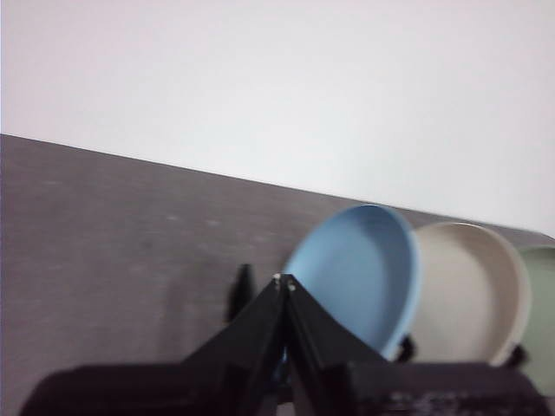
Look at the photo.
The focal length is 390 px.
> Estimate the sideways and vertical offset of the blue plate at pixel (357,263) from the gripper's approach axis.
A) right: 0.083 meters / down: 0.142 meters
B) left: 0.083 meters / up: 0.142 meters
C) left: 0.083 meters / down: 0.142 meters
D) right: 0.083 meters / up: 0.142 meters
A) right: 0.083 meters / down: 0.142 meters
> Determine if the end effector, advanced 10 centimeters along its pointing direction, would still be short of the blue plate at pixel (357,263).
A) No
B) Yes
B) Yes
